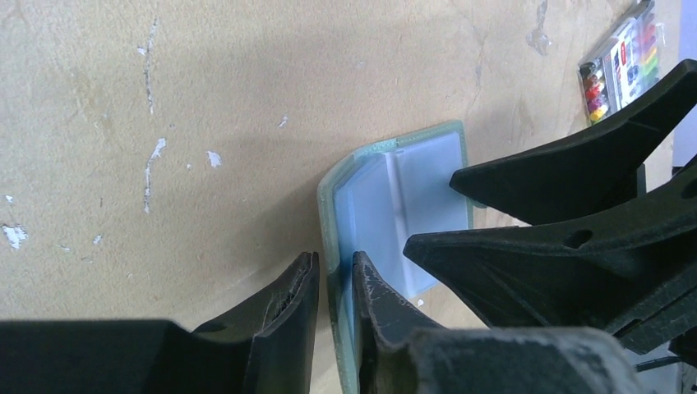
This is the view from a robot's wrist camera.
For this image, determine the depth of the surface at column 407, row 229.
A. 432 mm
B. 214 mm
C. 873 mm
B
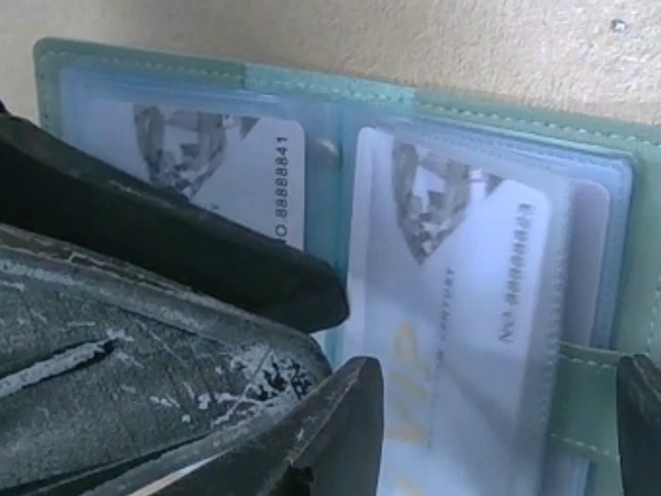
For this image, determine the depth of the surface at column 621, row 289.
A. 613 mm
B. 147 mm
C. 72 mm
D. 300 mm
B
